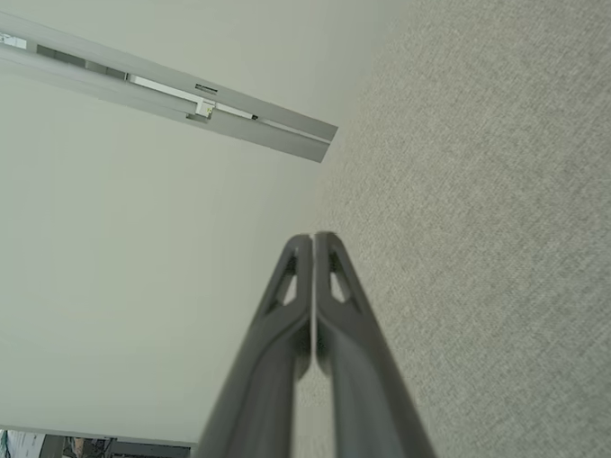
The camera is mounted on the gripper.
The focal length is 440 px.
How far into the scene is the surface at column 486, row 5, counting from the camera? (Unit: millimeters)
244

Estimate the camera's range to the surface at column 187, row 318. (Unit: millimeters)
1015

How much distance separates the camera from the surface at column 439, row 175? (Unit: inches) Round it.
10

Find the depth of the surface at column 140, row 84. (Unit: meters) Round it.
0.70

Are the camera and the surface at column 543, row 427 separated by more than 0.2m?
No

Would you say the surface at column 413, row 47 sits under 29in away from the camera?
Yes

